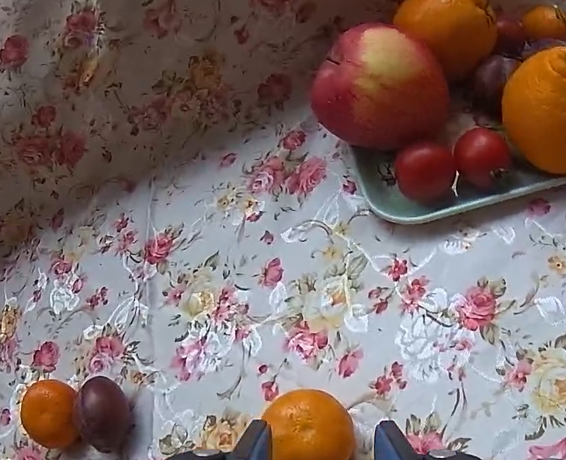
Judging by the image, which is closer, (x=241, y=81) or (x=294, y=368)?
(x=294, y=368)

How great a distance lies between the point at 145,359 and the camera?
0.269m

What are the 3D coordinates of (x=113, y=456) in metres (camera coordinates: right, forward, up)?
(-0.097, 0.243, -0.122)

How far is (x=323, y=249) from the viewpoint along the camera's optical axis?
0.270 metres

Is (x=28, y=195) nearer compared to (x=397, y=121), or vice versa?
(x=397, y=121)

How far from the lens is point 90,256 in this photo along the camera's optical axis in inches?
13.00

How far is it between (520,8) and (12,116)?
1.190 ft

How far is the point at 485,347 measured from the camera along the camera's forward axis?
21.0cm

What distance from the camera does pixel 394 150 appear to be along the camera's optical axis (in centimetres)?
26.7

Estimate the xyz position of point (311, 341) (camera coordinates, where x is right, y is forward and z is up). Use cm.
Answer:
(1.4, 24.2, -5.5)

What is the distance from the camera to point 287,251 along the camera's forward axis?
0.907 feet

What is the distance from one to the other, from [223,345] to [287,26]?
204 mm

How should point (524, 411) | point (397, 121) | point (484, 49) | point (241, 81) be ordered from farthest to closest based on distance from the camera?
point (241, 81) > point (484, 49) > point (397, 121) > point (524, 411)

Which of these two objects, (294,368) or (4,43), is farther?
(4,43)

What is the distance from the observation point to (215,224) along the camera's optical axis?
0.306 meters

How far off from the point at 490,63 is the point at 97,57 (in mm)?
240

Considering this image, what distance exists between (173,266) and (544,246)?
0.213 metres

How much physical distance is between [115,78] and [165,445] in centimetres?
22.6

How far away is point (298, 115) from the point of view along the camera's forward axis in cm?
33.5

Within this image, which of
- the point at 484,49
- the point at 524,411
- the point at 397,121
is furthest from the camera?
the point at 484,49

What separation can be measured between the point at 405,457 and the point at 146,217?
271mm

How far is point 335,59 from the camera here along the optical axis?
0.266m

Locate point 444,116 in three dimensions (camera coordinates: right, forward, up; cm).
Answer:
(8.6, 25.6, 6.4)
